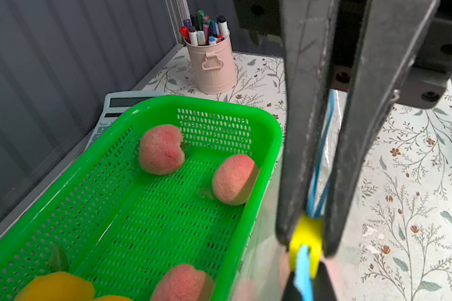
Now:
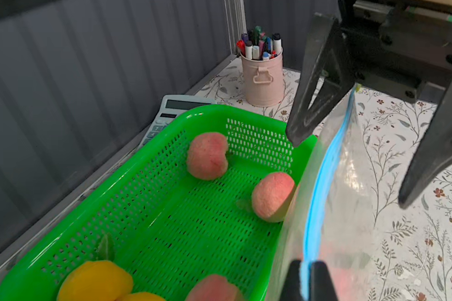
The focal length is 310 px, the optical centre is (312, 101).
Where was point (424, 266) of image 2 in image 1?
[386, 221]
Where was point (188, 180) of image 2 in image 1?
[143, 177]
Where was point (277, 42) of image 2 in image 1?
[222, 24]
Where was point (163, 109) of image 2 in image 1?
[107, 109]
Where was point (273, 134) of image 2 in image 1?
[228, 118]
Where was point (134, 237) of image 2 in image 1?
[91, 244]
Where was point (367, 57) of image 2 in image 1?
moved
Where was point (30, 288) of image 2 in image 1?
out of view
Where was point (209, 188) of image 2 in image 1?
[168, 182]
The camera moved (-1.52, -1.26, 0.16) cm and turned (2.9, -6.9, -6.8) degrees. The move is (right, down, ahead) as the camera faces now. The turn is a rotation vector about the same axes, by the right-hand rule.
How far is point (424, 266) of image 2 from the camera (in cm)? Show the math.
Same point in image 1: (386, 221)
Lens distortion: small, but non-square pixels can throw off triangulation
Depth by eye: about 44.9 cm
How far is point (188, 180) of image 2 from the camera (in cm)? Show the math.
Same point in image 1: (143, 177)
Lens distortion: small, but non-square pixels can throw off triangulation
Depth by eye: about 53.2 cm
